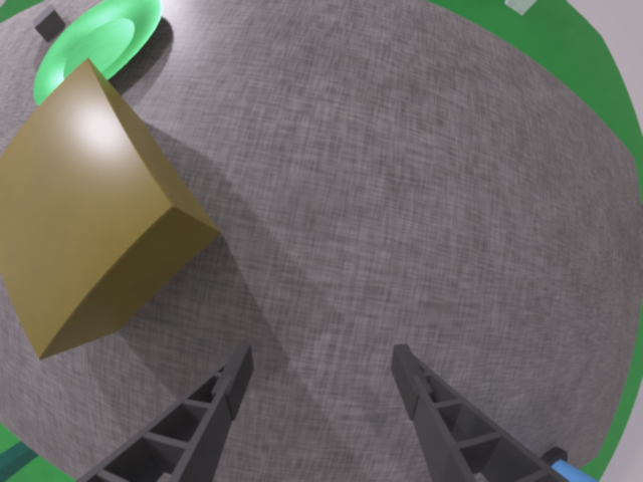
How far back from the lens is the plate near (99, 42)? About 17.6 centimeters.
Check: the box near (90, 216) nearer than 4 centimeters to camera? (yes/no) No.
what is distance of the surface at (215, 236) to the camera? About 17.7 centimeters.
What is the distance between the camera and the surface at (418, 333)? About 19.5 centimeters.
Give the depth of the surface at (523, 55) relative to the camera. About 25.5 centimeters.
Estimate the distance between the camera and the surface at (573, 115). About 25.9 centimeters.
